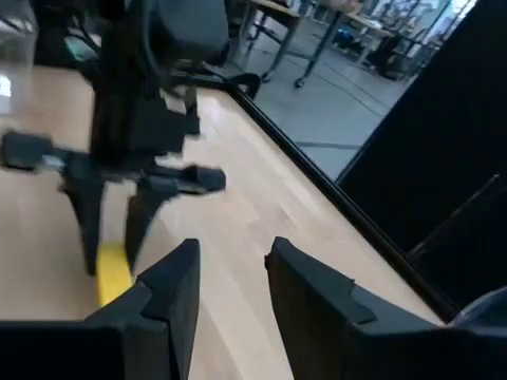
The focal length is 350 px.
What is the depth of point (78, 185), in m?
0.252
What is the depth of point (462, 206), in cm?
121.7
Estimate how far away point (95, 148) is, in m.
0.265
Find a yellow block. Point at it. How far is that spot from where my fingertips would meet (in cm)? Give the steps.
Where the fingertips would meet: at (239, 249), depth ≈ 10.9 cm
Yellow block: at (114, 279), depth ≈ 26.1 cm
Ahead = object depth - fingertip depth = 26.1 - 10.9 = 15.2 cm
Right of the fingertips ≈ -8.0 cm
Down from the fingertips ≈ 4.8 cm
Straight-line distance = √(ahead² + right² + down²) = √(15.2² + (-8.0)² + 4.8²) = 17.8 cm
